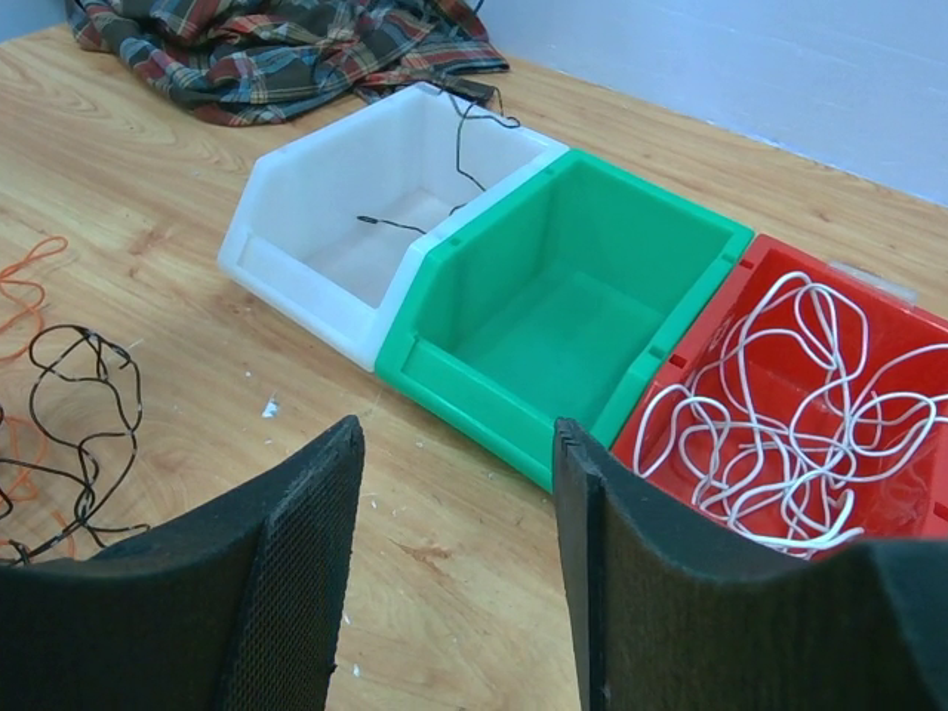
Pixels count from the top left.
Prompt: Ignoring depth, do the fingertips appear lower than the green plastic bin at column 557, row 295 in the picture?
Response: Yes.

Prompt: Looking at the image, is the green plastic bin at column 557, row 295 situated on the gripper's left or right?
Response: The green plastic bin at column 557, row 295 is positioned to the gripper's right.

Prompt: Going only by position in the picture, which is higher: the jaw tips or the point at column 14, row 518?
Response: In the picture, the jaw tips appear higher than the point at column 14, row 518.

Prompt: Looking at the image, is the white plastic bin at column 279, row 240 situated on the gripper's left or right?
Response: The white plastic bin at column 279, row 240 is positioned to the gripper's left.

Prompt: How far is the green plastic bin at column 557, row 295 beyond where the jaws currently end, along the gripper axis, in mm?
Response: Counting only the direction the gripper points, the green plastic bin at column 557, row 295 is ahead of the jaw tips by 212 mm.

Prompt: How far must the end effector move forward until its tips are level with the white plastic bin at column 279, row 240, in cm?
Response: Measured along the approach axis, the fingertips are short of the white plastic bin at column 279, row 240 by 21.3 cm.

